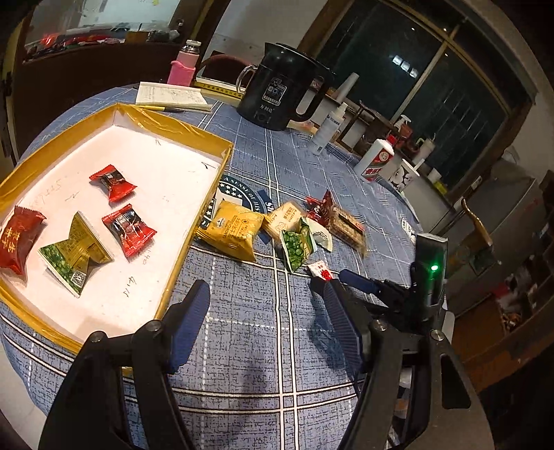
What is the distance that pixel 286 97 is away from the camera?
0.48 metres

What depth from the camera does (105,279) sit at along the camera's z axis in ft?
0.47

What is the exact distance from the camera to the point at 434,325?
0.399 ft

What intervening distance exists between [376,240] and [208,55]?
2.05 meters

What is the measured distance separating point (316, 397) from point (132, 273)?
0.697 feet

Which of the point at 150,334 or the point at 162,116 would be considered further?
the point at 162,116

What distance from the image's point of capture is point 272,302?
21.4 centimetres

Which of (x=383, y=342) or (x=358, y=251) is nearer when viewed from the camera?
(x=383, y=342)

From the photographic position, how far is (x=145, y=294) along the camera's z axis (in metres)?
0.16

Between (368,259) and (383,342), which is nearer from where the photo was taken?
(383,342)

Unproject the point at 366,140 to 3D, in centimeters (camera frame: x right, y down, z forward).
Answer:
(76.7, -66.5, 141.1)

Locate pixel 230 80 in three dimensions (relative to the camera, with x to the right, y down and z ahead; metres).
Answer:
(-0.309, -1.245, 1.480)

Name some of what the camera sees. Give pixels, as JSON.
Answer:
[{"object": "red pkt", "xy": [17, 239]}, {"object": "green-gold pkt", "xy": [74, 254]}]

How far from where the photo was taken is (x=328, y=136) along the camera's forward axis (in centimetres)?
53.5

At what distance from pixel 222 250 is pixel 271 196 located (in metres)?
0.15

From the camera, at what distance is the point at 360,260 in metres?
0.34

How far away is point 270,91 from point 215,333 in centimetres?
53.4

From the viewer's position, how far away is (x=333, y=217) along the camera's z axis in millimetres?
351
